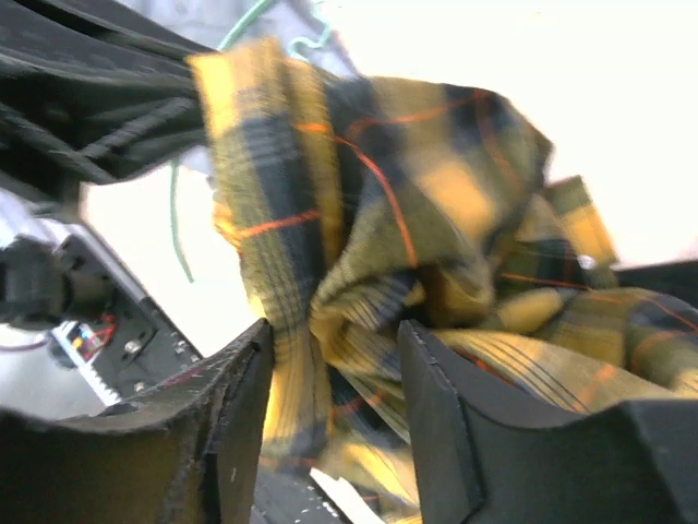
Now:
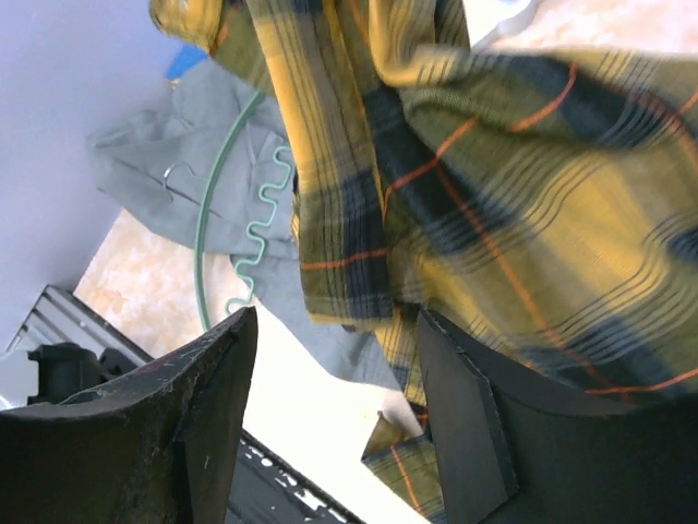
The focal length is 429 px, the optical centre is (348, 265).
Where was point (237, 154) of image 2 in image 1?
hidden
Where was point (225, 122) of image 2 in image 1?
[221, 24]
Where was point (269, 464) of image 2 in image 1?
hidden
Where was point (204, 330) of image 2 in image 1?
[172, 246]
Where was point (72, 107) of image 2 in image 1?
out of view
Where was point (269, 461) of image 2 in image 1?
hidden
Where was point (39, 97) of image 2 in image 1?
out of view
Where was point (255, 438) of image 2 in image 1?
hidden
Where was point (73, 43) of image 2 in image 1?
out of view
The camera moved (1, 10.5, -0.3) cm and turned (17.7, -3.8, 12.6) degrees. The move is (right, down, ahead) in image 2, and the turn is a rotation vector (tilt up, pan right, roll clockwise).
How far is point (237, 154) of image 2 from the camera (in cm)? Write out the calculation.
Same point in image 1: hidden, so can't triangulate
Depth: about 53.6 cm
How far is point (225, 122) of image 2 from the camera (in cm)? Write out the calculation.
Same point in image 1: (221, 24)
Lens distortion: small
Corrected for the turn = (221, 24) rotated by (-17.7, 3.8, -12.6) degrees = (233, 204)
Shift in y = 204 - 122 = 82 px
Pixels from centre = 204 - 265 = -61 px
Depth = (focal length * move down - pixels from centre * move ahead) / shift = (429 * 10.5 - (-61) * (-0.3)) / 82 = (4504.5 - 18.3) / 82 = 4486.2 / 82 = 54.7 cm
